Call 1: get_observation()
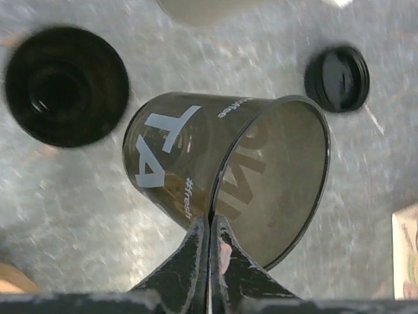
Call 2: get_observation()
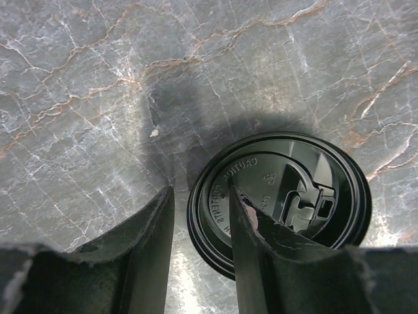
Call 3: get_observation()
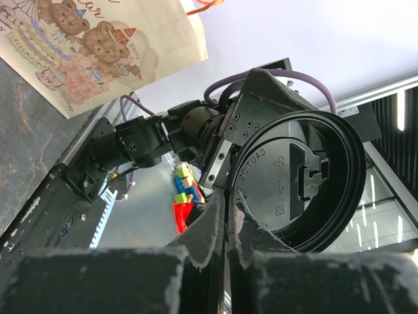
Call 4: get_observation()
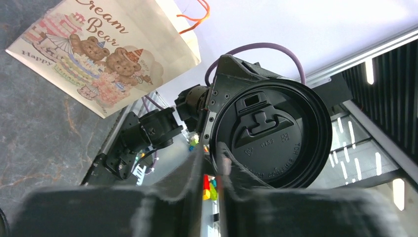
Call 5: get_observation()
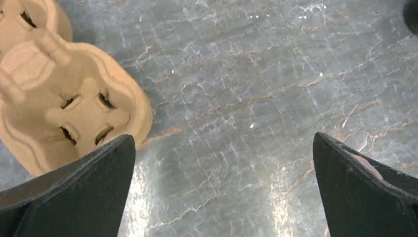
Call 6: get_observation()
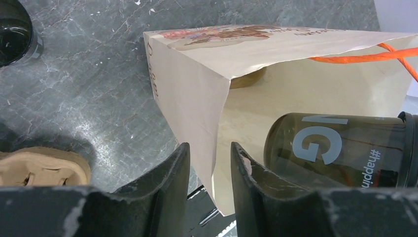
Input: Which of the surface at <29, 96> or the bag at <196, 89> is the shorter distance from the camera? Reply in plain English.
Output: Of the two, the surface at <29, 96> and the bag at <196, 89>, the one nearest the camera is the bag at <196, 89>.
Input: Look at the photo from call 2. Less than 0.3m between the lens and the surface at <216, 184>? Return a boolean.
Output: True
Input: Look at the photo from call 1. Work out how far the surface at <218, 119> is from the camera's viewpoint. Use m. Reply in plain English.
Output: In camera coordinates, the surface at <218, 119> has a depth of 0.15m.
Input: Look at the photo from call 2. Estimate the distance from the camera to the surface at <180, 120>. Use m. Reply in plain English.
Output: The picture puts the surface at <180, 120> at a depth of 0.14m.
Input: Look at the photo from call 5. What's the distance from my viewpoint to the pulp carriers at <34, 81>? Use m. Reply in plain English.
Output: The pulp carriers at <34, 81> sit 0.25m from the camera.
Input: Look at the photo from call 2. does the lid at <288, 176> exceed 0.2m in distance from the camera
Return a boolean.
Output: False
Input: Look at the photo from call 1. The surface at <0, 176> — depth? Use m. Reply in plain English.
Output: Relative to the camera, the surface at <0, 176> sits at a depth of 0.34m.
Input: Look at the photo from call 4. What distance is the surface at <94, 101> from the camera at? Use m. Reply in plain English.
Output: The estimated depth of the surface at <94, 101> from the camera is 0.48m.
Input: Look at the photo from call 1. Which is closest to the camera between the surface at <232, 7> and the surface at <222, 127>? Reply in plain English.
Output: For the surface at <232, 7> versus the surface at <222, 127>, closer to the camera is the surface at <222, 127>.
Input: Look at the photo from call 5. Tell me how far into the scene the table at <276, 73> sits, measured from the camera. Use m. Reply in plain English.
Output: In camera coordinates, the table at <276, 73> has a depth of 0.36m.
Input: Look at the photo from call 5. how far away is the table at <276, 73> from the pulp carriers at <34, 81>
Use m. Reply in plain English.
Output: The pulp carriers at <34, 81> and the table at <276, 73> sit about 0.24m from each other.
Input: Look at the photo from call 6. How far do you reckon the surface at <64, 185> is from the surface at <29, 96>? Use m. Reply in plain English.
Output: The vector from the surface at <64, 185> to the surface at <29, 96> has a length of 0.14m.
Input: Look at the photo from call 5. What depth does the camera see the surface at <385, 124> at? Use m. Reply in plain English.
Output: Looking through the camera, the surface at <385, 124> is about 0.36m away.
